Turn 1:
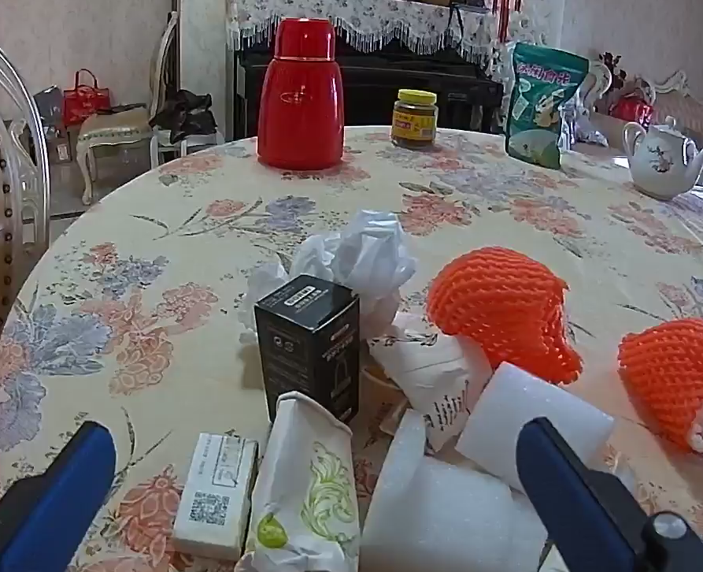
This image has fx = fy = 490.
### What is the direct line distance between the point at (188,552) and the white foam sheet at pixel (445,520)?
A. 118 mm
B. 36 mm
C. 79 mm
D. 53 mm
A

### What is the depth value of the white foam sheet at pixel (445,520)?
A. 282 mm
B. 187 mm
B

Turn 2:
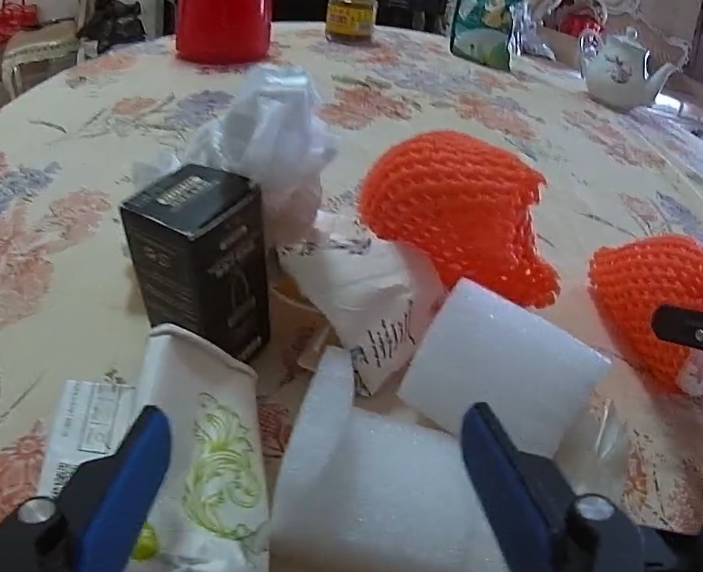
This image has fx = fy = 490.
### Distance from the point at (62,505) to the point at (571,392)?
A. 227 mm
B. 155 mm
B

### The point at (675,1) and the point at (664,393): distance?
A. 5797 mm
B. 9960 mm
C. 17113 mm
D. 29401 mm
A

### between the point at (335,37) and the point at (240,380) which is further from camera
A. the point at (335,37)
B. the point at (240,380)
A

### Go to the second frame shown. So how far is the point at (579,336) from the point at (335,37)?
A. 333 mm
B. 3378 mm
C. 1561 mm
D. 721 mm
D

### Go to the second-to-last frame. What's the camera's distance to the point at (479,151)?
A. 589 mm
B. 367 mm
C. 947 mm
C

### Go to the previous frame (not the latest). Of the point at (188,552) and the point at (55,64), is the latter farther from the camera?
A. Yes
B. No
A

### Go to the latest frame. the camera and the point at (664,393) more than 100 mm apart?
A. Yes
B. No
A

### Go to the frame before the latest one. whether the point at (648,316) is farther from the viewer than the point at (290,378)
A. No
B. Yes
B

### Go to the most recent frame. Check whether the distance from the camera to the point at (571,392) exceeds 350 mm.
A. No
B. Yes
A

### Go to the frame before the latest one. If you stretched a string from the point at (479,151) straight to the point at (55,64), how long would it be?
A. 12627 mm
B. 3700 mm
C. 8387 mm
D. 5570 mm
B

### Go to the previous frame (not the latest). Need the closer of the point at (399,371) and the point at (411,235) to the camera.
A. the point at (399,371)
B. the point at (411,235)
A

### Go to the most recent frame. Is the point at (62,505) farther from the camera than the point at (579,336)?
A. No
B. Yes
A

